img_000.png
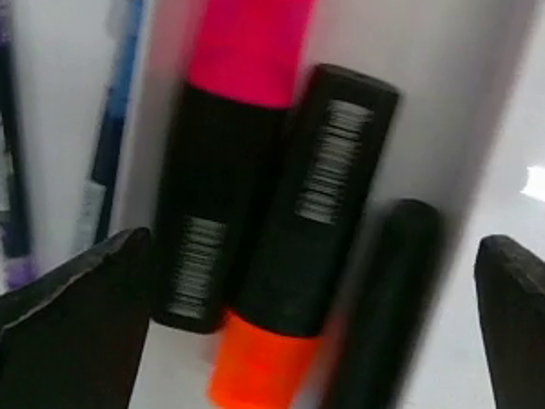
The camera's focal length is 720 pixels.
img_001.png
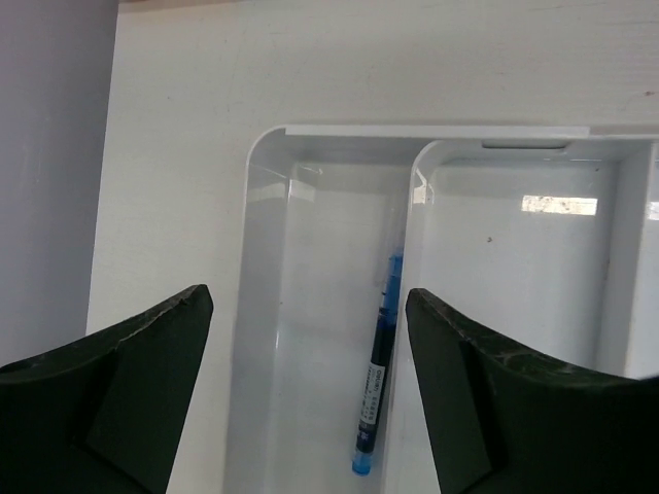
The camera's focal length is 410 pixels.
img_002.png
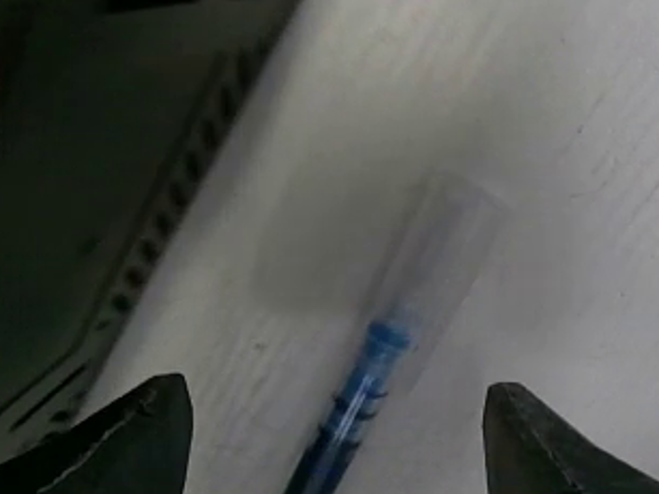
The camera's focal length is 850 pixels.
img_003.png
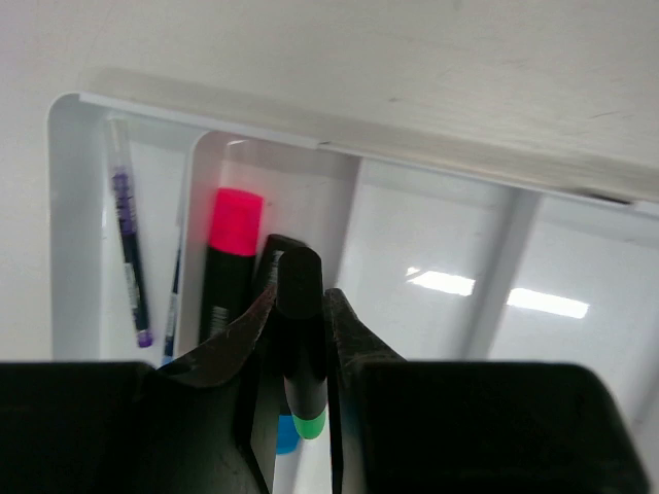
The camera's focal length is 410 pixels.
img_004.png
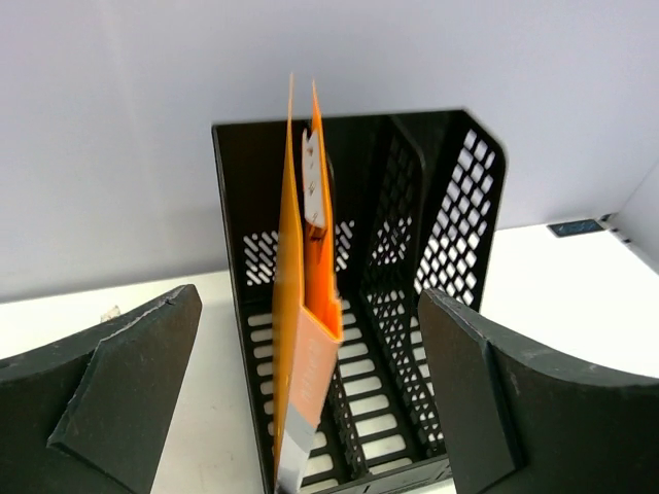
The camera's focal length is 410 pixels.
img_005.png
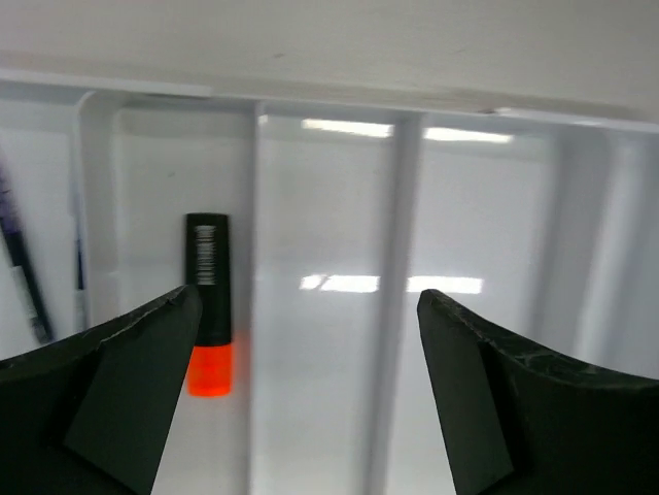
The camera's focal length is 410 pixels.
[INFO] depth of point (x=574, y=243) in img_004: 693 millimeters
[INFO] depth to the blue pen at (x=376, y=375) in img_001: 201 millimeters
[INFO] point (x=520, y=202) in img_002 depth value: 151 millimeters
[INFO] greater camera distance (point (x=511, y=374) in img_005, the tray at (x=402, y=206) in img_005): the tray at (x=402, y=206) in img_005
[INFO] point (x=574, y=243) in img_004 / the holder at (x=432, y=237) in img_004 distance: 359 millimeters
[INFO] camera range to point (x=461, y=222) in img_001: 191 millimeters
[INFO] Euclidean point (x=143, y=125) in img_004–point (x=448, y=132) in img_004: 318 millimeters
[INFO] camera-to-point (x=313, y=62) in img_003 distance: 208 millimeters
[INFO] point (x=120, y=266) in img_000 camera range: 133 millimeters
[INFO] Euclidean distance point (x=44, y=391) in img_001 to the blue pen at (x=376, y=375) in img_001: 161 millimeters
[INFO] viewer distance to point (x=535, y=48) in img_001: 181 millimeters
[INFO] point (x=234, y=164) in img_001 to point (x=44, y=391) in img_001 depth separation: 177 millimeters
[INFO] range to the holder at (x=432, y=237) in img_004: 496 millimeters
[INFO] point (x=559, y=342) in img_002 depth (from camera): 158 millimeters
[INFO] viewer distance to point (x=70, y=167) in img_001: 289 millimeters
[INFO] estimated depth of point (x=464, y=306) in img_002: 160 millimeters
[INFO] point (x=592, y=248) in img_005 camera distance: 269 millimeters
